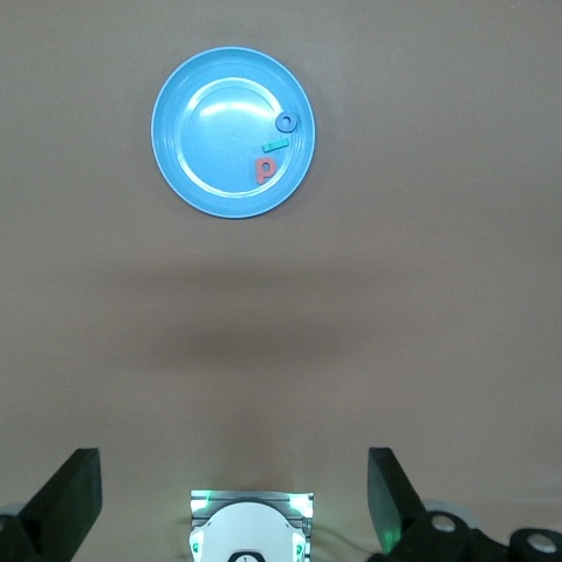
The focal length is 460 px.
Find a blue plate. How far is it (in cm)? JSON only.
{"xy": [233, 158], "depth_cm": 57.2}
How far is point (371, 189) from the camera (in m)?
0.59
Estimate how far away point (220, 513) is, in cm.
71.1
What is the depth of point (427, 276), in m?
0.62
